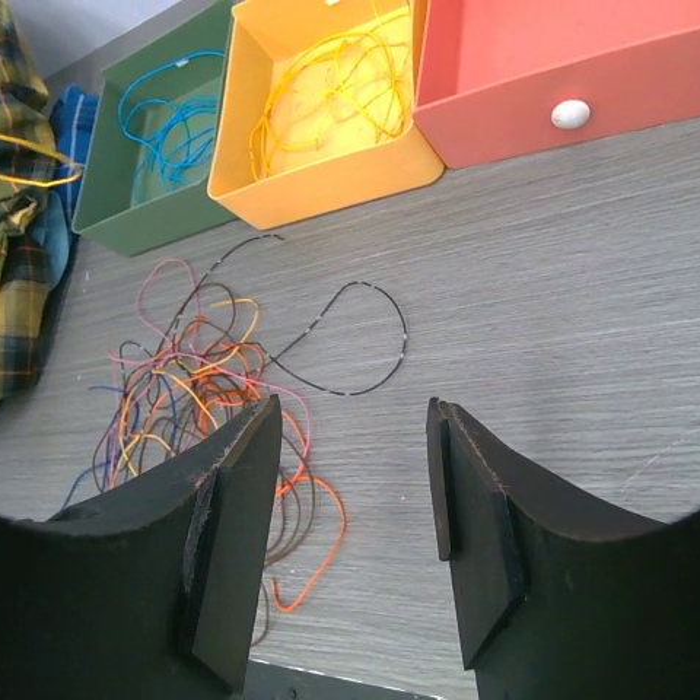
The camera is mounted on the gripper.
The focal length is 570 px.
Is the part of the green tray at (111, 219) lost if only the left half of the frame is kept?
(1) no
(2) yes
1
If I flick the green tray at (111, 219) sideways toward whichever left-or-right border of the image is closest, does it go right or left?
(1) left
(2) right
1
